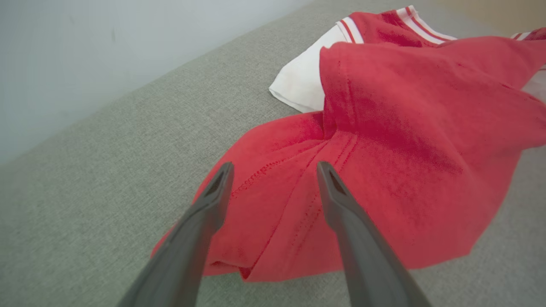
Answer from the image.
the spot at 503,243 depth (from camera): 0.146 m
the spot at 124,277 camera range: 0.116 m
the spot at 106,126 distance from lens: 0.184 m
depth of the spot at 493,119: 0.143 m
the spot at 391,183 depth value: 0.118 m
